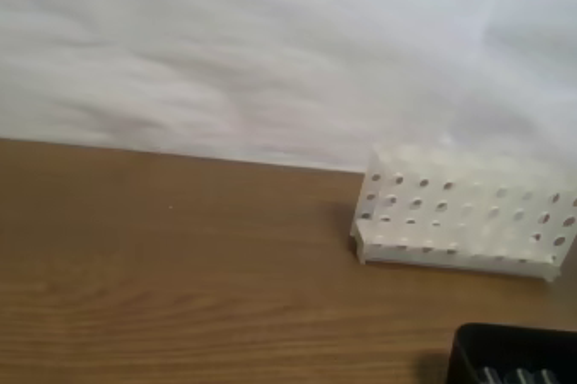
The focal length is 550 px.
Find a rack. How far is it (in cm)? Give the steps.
Location: (470, 212)
Edges: (467, 269), (479, 152)
Span in pixels = sqrt((479 - 467)**2 + (269 - 152)**2) = 118 px
True span ~ 10.2 cm
Depth = focal length * true span / span in pixels = 550 * 10.2 / 118 = 47.5 cm
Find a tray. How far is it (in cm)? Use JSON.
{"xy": [538, 371], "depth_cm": 35.7}
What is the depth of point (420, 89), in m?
0.599
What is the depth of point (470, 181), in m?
0.447
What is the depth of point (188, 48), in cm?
57.3
